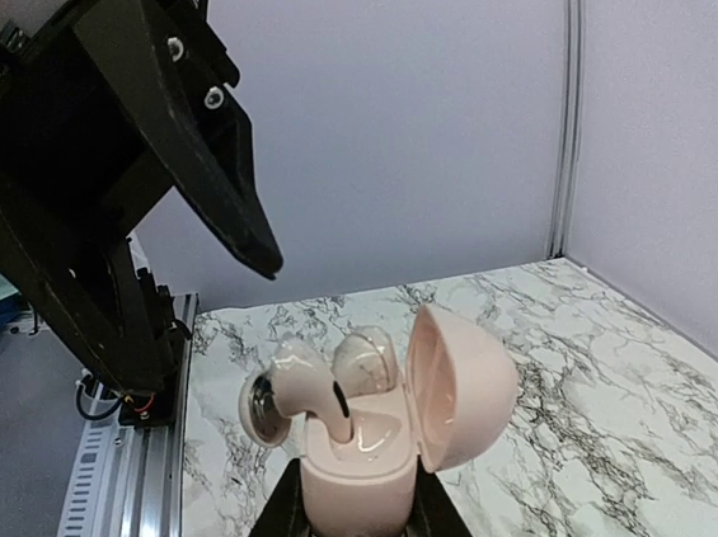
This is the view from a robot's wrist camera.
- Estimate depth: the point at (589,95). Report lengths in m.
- approx. 0.725 m
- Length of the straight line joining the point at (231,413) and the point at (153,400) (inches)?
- approx. 3.8 in
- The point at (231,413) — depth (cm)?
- approx. 46.5 cm
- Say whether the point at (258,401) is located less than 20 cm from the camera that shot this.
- yes
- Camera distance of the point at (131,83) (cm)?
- approx. 7.7 cm
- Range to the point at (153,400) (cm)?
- approx. 45.8 cm
